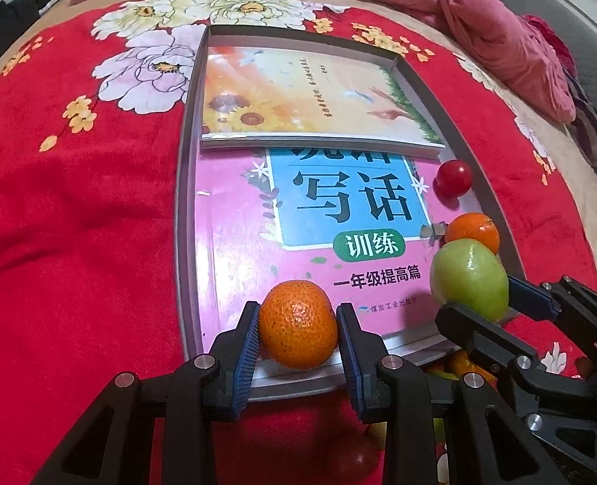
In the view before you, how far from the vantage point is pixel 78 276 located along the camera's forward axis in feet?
0.397

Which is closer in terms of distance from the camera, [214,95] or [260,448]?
[260,448]

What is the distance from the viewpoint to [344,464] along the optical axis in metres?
0.105

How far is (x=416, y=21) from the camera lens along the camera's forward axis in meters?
0.460

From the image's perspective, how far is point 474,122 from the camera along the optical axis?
26.6 cm

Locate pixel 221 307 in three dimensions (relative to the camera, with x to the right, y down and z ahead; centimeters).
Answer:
(-3.9, 3.3, 13.0)

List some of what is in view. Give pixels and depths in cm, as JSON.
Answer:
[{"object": "pink book", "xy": [240, 255], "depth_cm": 14.4}, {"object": "tomato", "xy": [453, 178], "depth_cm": 18.7}, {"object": "green fruit", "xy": [468, 277], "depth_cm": 10.7}, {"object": "mandarin", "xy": [298, 324], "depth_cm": 10.0}]

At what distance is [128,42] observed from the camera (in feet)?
0.622

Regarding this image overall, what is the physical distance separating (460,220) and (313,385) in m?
0.141

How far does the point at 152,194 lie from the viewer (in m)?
0.145

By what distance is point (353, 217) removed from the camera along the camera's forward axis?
17.0cm

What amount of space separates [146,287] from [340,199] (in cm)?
12.7

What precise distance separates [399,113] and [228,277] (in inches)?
8.16

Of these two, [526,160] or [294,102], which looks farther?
[526,160]

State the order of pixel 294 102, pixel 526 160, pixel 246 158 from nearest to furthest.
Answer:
pixel 246 158 → pixel 294 102 → pixel 526 160

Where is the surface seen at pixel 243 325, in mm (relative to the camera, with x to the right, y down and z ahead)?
(-21, 32, 99)

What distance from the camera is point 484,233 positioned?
14.9cm

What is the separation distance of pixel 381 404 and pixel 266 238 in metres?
0.107
